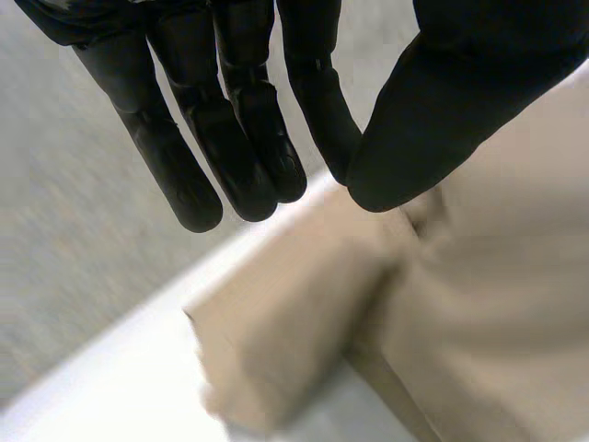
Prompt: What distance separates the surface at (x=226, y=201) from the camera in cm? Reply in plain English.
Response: From where the picture was taken, the surface at (x=226, y=201) is about 65.5 cm away.

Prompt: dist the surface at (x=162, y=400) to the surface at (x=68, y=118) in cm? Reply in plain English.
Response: Measured point to point, the surface at (x=162, y=400) and the surface at (x=68, y=118) are 43.4 cm apart.

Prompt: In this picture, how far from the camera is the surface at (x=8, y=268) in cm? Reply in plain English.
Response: Looking through the camera, the surface at (x=8, y=268) is about 54.6 cm away.

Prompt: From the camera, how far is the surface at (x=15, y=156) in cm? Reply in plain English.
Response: The camera is separated from the surface at (x=15, y=156) by 52.9 cm.

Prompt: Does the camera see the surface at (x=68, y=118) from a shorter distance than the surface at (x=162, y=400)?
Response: No

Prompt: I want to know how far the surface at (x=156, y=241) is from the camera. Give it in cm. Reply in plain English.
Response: The camera is separated from the surface at (x=156, y=241) by 62.0 cm.

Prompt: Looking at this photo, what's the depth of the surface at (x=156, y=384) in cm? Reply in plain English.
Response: Relative to the camera, the surface at (x=156, y=384) sits at a depth of 42.7 cm.

